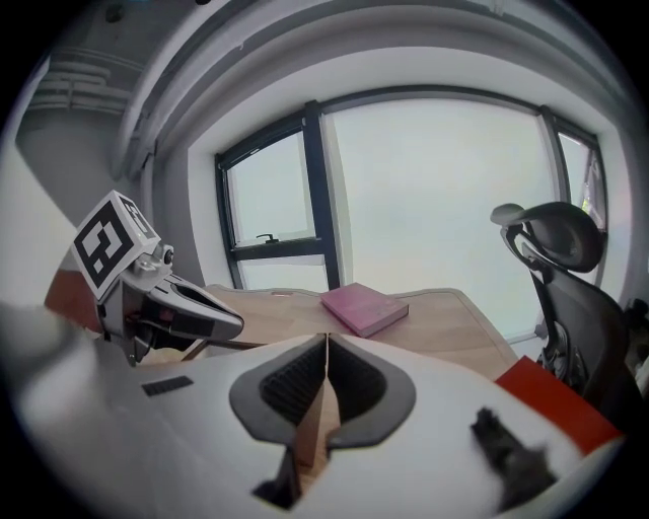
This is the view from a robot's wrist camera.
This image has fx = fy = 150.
What distance is the spot at pixel (x=287, y=283) from the camera at?
Answer:
112.9 cm.
What distance is the spot at pixel (x=224, y=320) from the camera at?
Answer:
13.1 cm.
What distance is the spot at pixel (x=399, y=287) from the camera at?
Answer:
89.1 cm.
What distance is the spot at pixel (x=216, y=252) from the camera at?
Answer:
108.5 cm.
